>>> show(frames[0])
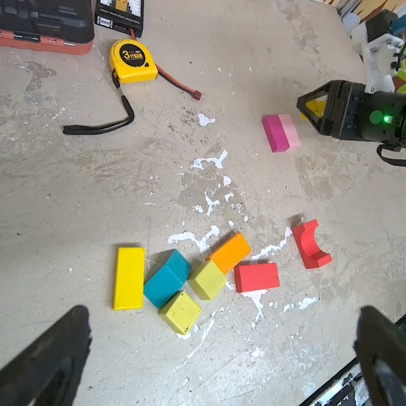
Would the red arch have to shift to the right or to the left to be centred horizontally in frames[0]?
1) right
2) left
2
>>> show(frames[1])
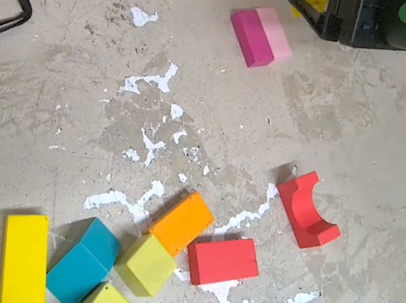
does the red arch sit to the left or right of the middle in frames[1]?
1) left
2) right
2
